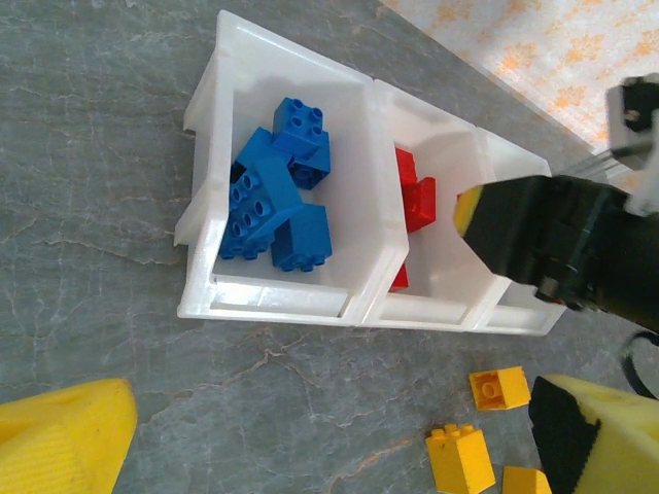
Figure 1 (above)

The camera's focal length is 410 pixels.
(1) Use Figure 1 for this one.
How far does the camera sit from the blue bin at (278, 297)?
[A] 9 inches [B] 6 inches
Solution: A
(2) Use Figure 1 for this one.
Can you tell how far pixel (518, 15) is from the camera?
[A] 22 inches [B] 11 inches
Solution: A
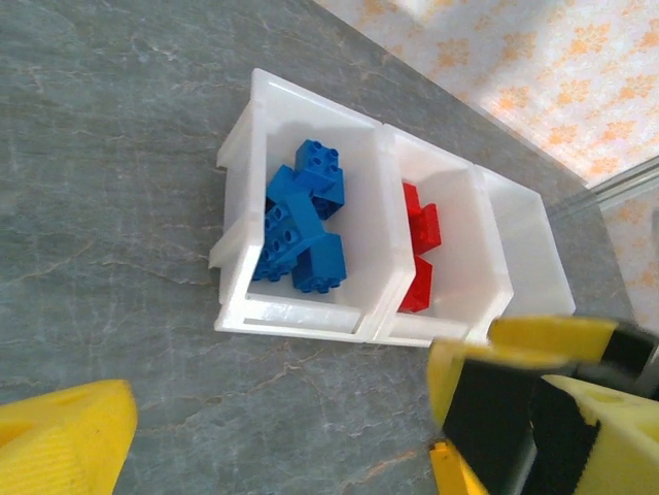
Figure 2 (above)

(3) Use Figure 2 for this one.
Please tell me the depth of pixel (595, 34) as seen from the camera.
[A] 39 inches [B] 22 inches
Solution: B
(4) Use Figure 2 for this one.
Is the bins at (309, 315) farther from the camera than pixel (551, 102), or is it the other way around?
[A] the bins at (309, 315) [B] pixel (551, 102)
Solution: B
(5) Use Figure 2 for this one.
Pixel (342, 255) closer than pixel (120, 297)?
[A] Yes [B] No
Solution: B
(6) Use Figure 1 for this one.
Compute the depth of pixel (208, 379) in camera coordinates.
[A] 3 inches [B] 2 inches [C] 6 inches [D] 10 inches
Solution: D
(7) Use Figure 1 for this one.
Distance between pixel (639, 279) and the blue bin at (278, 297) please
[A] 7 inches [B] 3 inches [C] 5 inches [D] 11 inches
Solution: A
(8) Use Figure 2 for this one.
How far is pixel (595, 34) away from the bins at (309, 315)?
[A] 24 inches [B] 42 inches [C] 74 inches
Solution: A
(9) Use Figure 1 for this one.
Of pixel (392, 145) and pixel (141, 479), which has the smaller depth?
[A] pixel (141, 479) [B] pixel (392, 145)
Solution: A
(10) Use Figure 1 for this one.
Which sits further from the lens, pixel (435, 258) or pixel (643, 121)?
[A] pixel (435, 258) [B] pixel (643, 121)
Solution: A
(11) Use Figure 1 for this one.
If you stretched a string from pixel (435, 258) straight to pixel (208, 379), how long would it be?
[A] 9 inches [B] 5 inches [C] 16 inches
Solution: A
